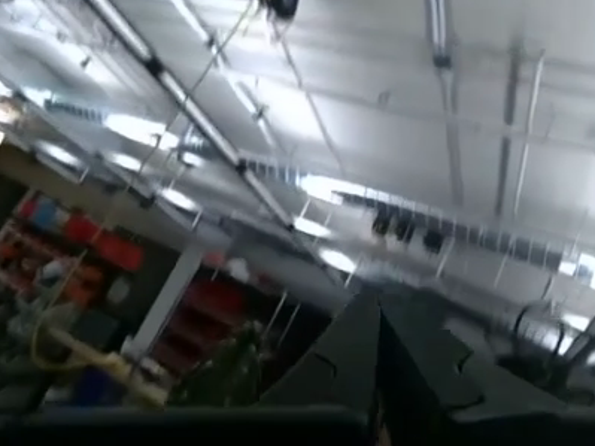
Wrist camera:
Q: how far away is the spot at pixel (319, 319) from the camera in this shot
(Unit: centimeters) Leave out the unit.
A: 569.5
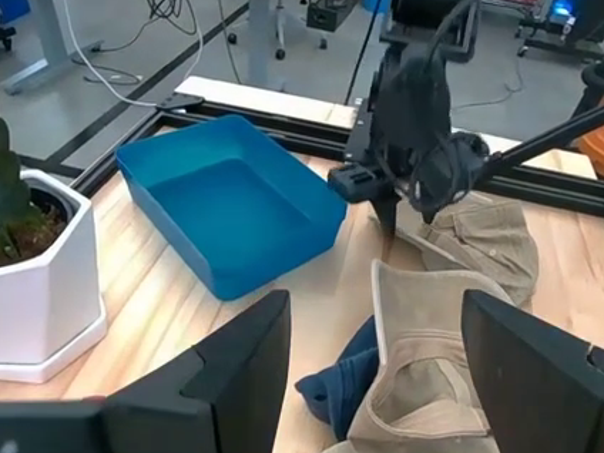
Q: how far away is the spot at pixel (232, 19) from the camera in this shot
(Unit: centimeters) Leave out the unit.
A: 344.2
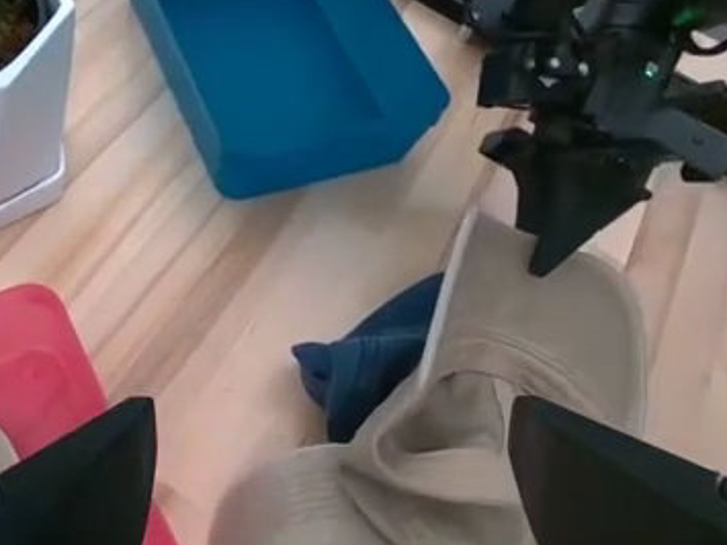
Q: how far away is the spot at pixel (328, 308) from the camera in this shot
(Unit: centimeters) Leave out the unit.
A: 47.7
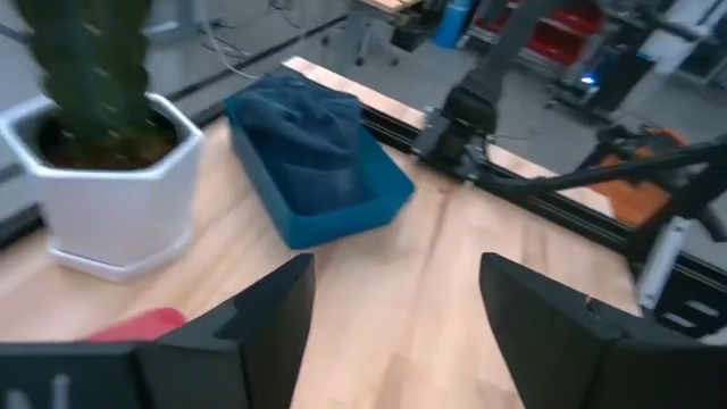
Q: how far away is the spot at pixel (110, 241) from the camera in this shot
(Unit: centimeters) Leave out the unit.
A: 33.0
